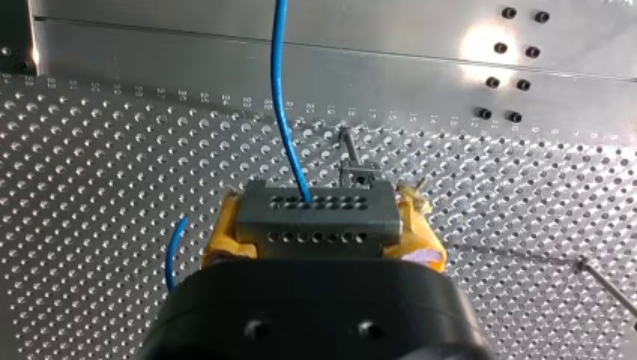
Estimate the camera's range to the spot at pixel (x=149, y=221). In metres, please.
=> 0.471 metres
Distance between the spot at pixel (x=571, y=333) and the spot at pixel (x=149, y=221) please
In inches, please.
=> 19.7 inches
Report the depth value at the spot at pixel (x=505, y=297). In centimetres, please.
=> 51.4 centimetres
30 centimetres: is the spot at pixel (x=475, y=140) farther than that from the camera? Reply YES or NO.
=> YES
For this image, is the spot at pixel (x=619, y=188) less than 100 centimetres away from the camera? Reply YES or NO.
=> YES
